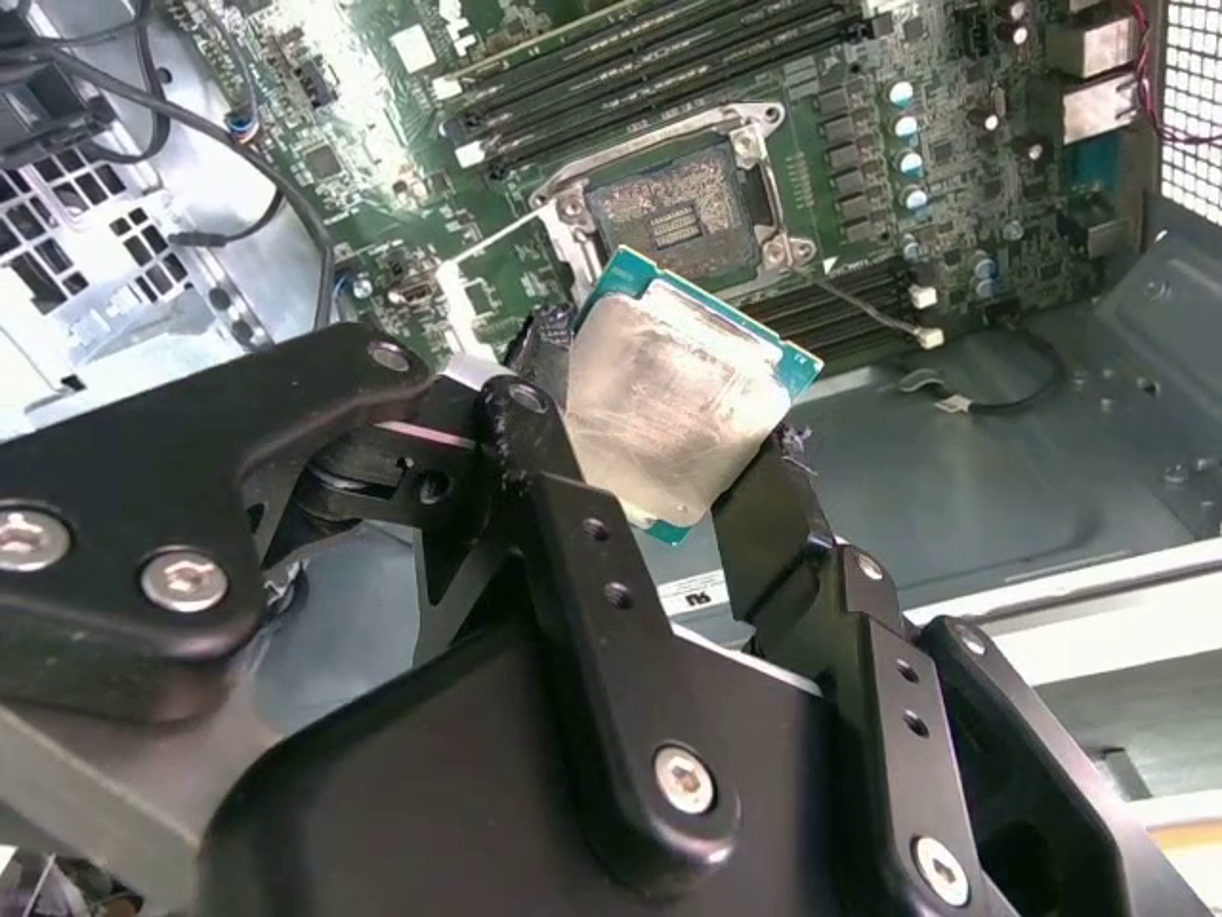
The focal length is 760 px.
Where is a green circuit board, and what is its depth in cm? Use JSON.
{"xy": [422, 119], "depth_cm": 28.5}
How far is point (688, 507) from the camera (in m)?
0.153
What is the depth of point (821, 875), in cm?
6.9
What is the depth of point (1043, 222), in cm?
30.3
